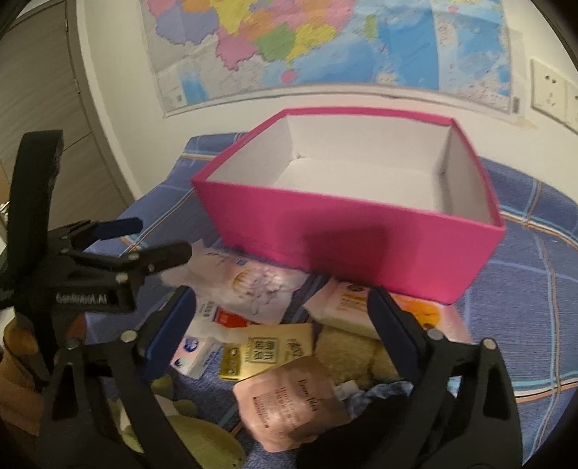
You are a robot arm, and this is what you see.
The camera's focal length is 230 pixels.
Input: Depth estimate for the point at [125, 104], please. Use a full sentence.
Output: The depth of the point at [125, 104] is 28.5 in.
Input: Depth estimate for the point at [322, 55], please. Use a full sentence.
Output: The depth of the point at [322, 55] is 11.8 in.
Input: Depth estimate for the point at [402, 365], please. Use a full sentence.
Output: The depth of the point at [402, 365] is 2.7 in.
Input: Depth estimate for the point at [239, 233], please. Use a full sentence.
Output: The depth of the point at [239, 233] is 9.8 in.
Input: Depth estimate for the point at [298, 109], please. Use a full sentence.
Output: The depth of the point at [298, 109] is 14.2 in.
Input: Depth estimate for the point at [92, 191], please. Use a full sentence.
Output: The depth of the point at [92, 191] is 41.2 in.
